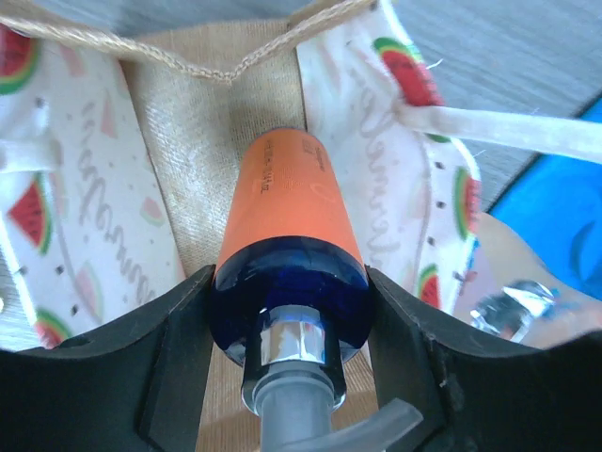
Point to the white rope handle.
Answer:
(508, 127)

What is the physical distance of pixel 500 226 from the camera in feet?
0.777

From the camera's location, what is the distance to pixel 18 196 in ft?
0.412

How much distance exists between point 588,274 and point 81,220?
409 millimetres

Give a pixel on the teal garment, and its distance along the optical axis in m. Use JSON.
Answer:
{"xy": [560, 188], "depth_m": 0.313}

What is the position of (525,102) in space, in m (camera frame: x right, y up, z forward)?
(0.184, 0.103, 0.294)

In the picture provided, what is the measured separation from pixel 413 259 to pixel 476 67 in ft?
0.602

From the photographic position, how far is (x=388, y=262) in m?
0.215

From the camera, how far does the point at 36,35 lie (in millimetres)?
110

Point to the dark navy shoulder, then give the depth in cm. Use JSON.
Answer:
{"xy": [289, 273], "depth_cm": 10.9}

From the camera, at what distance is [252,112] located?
9.97 inches

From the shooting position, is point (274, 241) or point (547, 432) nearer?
point (547, 432)

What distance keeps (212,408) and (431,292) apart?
0.426 feet

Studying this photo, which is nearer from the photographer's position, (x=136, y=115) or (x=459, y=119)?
(x=459, y=119)

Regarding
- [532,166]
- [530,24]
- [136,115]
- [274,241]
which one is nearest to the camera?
[274,241]

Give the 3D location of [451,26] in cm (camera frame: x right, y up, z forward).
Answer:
(11.3, 14.7, 26.5)

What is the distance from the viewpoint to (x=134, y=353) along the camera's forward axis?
0.073m

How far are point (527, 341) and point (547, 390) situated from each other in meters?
0.145

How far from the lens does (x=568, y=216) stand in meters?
0.326

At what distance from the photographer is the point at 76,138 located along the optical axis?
0.163m
